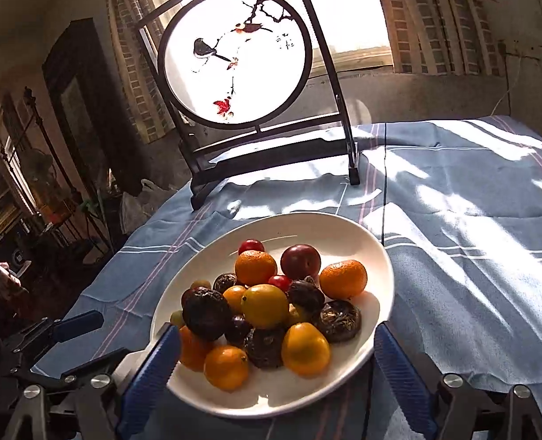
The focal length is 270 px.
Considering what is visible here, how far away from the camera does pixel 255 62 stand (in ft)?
1.493

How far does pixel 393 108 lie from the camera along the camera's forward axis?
100.1 centimetres

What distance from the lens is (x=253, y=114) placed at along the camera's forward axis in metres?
0.513

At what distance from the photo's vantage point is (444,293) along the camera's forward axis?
0.208 m

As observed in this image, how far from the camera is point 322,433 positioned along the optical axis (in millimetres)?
152

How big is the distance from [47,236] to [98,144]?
232.8 cm

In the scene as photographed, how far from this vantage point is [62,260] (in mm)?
2703

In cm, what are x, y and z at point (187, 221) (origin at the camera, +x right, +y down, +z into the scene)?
(-16.8, 0.0, 53.4)

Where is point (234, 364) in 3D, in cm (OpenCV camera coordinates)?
(-3.0, 11.6, 19.6)

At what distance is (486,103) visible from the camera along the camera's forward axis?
30.47 inches

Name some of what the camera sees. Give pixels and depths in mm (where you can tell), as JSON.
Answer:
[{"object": "white plate", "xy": [379, 260], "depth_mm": 244}, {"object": "black cable", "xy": [383, 199]}, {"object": "black stand", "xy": [237, 62], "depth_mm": 458}, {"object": "blue striped tablecloth", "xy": [498, 260], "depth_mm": 215}]

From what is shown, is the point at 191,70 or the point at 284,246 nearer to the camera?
the point at 284,246

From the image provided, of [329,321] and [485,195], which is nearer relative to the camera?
[329,321]

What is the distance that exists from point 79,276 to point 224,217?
8.762 feet

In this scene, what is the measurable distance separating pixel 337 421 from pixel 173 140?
151.0 centimetres

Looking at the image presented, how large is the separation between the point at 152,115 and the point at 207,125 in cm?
85.0

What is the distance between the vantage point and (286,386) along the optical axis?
190mm

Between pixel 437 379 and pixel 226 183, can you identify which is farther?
pixel 226 183
